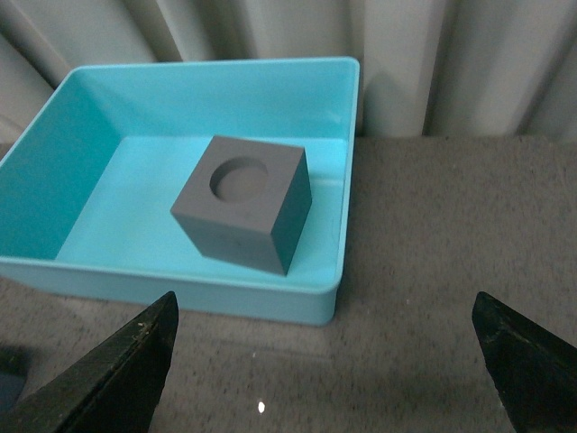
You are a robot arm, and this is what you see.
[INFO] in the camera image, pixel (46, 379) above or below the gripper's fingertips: Below.
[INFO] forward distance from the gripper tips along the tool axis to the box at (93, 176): 0.320 meters.
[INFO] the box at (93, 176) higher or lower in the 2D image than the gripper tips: Higher.
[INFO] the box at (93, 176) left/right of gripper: Left.
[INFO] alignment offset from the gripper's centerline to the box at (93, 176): 0.244 meters to the left, 0.098 meters down.
